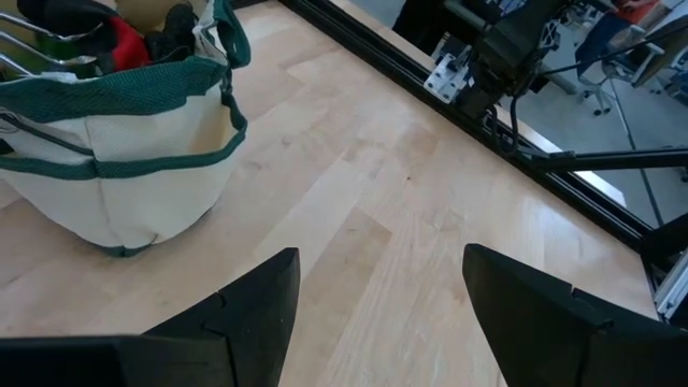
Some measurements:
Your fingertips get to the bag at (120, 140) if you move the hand 111 mm to the left, 27 mm up and 56 mm forward.
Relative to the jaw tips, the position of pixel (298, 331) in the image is lower.
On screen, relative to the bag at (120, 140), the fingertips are lower.
